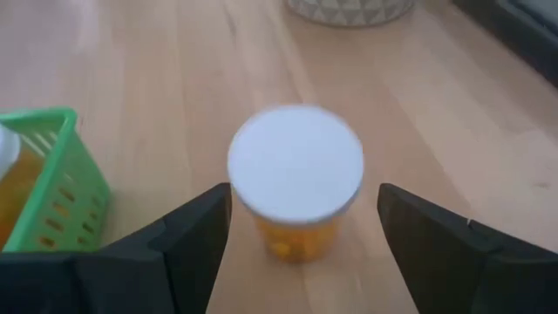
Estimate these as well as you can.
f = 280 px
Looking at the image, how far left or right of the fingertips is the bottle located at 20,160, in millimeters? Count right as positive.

-113

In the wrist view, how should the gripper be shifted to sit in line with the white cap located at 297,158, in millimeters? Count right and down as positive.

(-4, -23)

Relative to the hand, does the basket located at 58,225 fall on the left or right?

left

